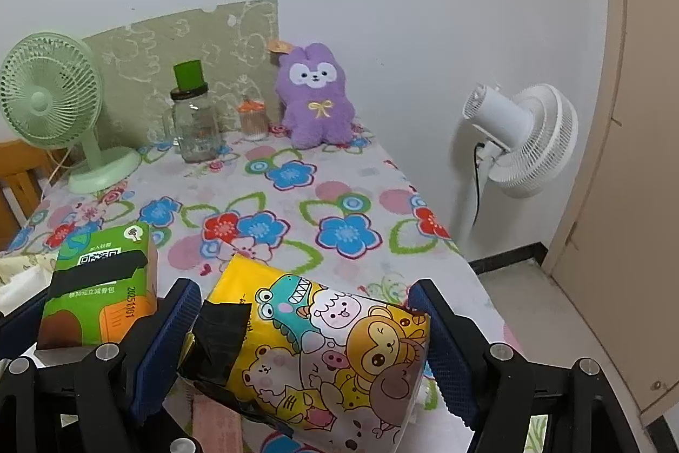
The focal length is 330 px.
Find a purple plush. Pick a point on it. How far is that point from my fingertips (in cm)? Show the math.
Where the fingertips would meet: pixel (307, 288), depth ≈ 12.9 cm
Purple plush: pixel (311, 80), depth ≈ 60.2 cm
Forward = object depth - fingertip depth = 60.2 - 12.9 = 47.3 cm
Right of the fingertips ≈ 1.3 cm
Down from the fingertips ≈ -25.4 cm
Distance = sqrt(forward^2 + right^2 + down^2) = sqrt(47.3^2 + 1.3^2 + (-25.4)^2) = 53.7 cm
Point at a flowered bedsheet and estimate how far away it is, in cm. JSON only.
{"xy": [335, 215], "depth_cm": 44.5}
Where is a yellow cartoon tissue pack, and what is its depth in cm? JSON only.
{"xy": [314, 361], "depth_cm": 8.7}
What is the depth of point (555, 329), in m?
0.93
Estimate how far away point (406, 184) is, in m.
0.50
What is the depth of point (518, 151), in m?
0.63
